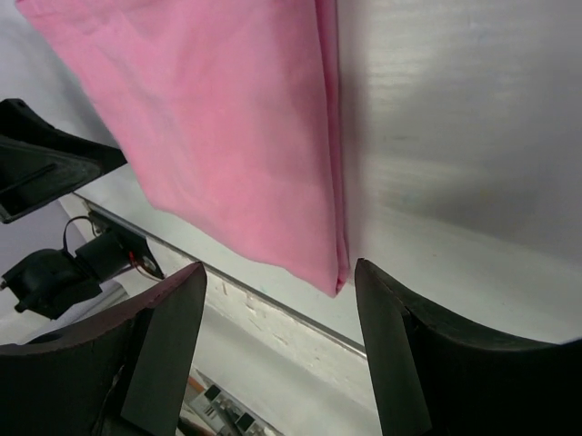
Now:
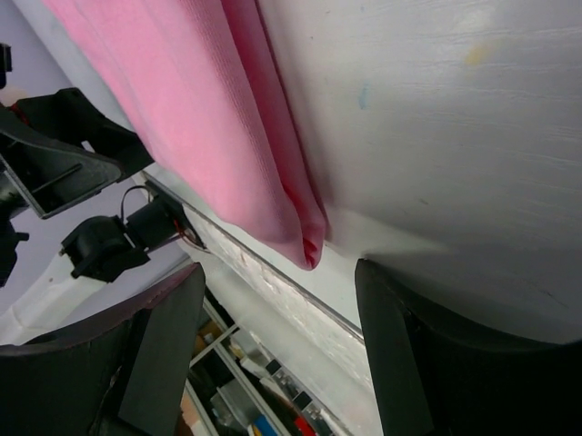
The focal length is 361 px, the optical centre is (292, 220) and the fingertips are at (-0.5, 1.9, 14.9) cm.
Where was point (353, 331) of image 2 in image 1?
[343, 344]
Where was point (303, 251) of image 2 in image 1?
[335, 285]
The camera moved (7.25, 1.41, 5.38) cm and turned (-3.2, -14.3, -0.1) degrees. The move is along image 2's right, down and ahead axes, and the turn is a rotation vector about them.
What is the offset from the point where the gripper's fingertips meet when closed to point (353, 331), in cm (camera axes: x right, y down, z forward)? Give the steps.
Same point in image 1: (343, 344)
Lens distortion: small
Without the rotation = (343, 344) rotated by (3.2, 14.3, 0.1) degrees = (438, 330)
Shift in x = 438 - 353 = 85 px
Pixels from centre = 438 - 292 = 146 px
Depth = (focal length * move right - pixels from centre * move ahead) / shift = (361 * 7.25 - 146 * 5.38) / 85 = (2617.25 - 785.48) / 85 = 1831.77 / 85 = 21.6 cm
Right of the camera = (x - centre x) * depth / focal length = (353 - 292) * 21.6 / 361 = 3.6 cm
Down from the camera = (y - centre y) * depth / focal length = (331 - 220) * 21.6 / 361 = 6.6 cm
From the fingertips = (right, down, depth) - fingertips = (3.6, 6.6, 21.6) - (-0.5, 1.9, 14.9) = (4.1, 4.7, 6.7) cm
Would closing now pinch that exact spot? no
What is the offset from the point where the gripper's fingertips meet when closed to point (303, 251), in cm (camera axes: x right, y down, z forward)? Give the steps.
Same point in image 1: (335, 285)
Lens distortion: small
Without the rotation = (335, 285) rotated by (3.2, 14.3, 0.1) degrees = (430, 268)
Shift in x = 430 - 303 = 127 px
Pixels from centre = 430 - 292 = 138 px
Depth = (focal length * move right - pixels from centre * move ahead) / shift = (361 * 7.25 - 138 * 5.38) / 127 = (2617.25 - 742.44) / 127 = 1874.81 / 127 = 14.8 cm
Right of the camera = (x - centre x) * depth / focal length = (303 - 292) * 14.8 / 361 = 0.5 cm
Down from the camera = (y - centre y) * depth / focal length = (251 - 220) * 14.8 / 361 = 1.3 cm
From the fingertips = (right, down, depth) - fingertips = (0.5, 1.3, 14.8) - (-0.5, 1.9, 14.9) = (1.0, -0.6, -0.1) cm
Would closing now pinch that exact spot? yes
